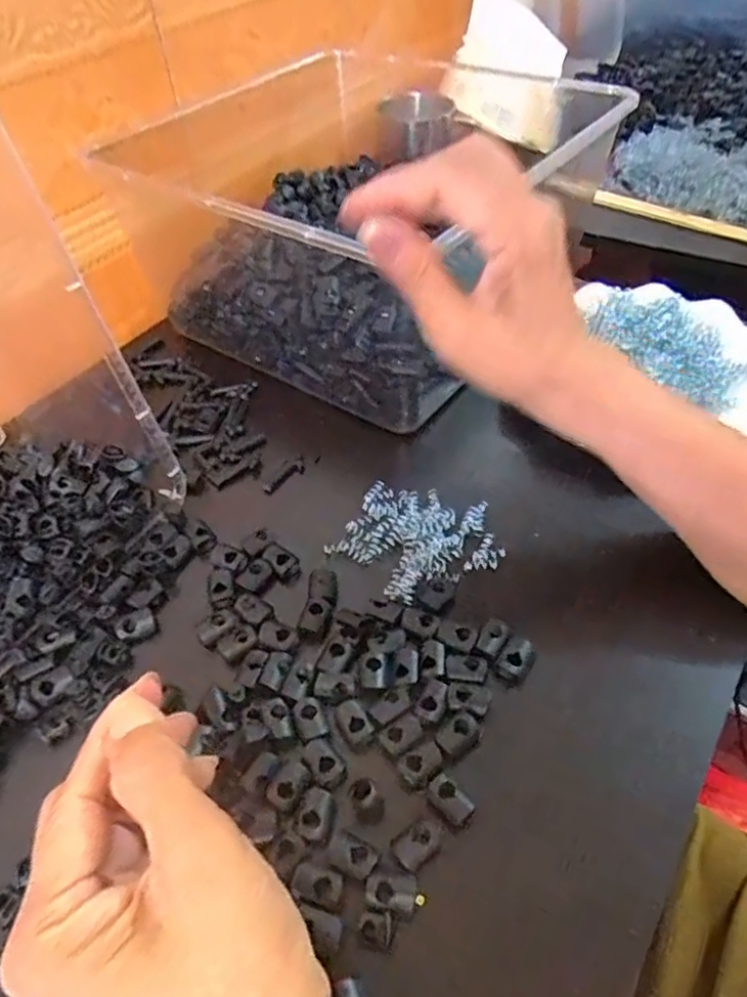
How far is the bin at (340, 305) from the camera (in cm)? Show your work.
Edge pixels: (86, 153), (611, 153)
Real span ≈ 42.1 cm
Span in the image = 611 − 86 = 525 px
Focal length ≈ 640 px
Distance = focal length × real span ÷ span in the image = 640 × 42.1 ÷ 525 = 51.3 cm
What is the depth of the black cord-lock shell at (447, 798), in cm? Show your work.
Edge pixels: (431, 781), (468, 822)
Real span ≈ 2.4 cm
Span in the image = √((468 − 431)² + (822 − 781)²) = 55 px
Distance = focal length × real span ÷ span in the image = 640 × 2.4 ÷ 55 = 27.9 cm
